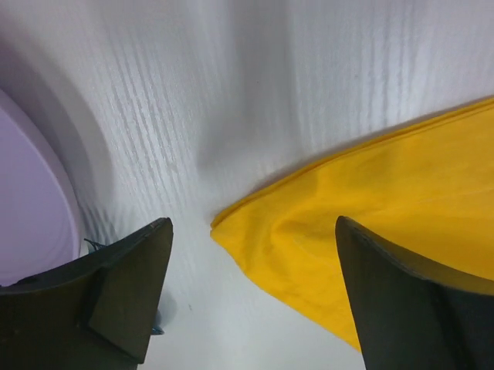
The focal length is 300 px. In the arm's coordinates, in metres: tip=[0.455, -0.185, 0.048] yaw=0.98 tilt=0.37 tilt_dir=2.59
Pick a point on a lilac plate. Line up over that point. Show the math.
Lilac plate: pixel (40, 238)
Going straight down, the gripper lands at: (254, 196)
Error right in the image ~ -0.142 m
Error up in the image ~ -0.035 m
Image right, in the arm's axes = (cos(yaw), sin(yaw)) = (cos(0.98), sin(0.98)) = (0.557, 0.830)
Image up, in the arm's axes = (-sin(yaw), cos(yaw)) = (-0.830, 0.557)
Move = error right * image right + error up * image up = -0.142 * (0.557, 0.830) + (-0.035) * (-0.830, 0.557) = (-0.050, -0.137) m
Goal = tip + move = (0.455, -0.185) + (-0.050, -0.137) = (0.405, -0.322) m
Length of the move = sqrt((-0.050)**2 + (-0.137)**2) = 0.146 m
Lined up to begin with (within 0.02 m)? 0.146 >= 0.02, so no
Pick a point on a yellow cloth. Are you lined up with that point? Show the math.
Yellow cloth: pixel (415, 184)
Going straight down, the gripper lands at: (254, 196)
Error right in the image ~ 0.089 m
Error up in the image ~ 0.009 m
Image right, in the arm's axes = (cos(yaw), sin(yaw)) = (cos(0.98), sin(0.98)) = (0.557, 0.830)
Image up, in the arm's axes = (-sin(yaw), cos(yaw)) = (-0.830, 0.557)
Move = error right * image right + error up * image up = 0.089 * (0.557, 0.830) + 0.009 * (-0.830, 0.557) = (0.042, 0.079) m
Goal = tip + move = (0.455, -0.185) + (0.042, 0.079) = (0.497, -0.106) m
Length of the move = sqrt(0.042**2 + 0.079**2) = 0.089 m
Lined up (within 0.02 m)? 0.089 >= 0.02, so no
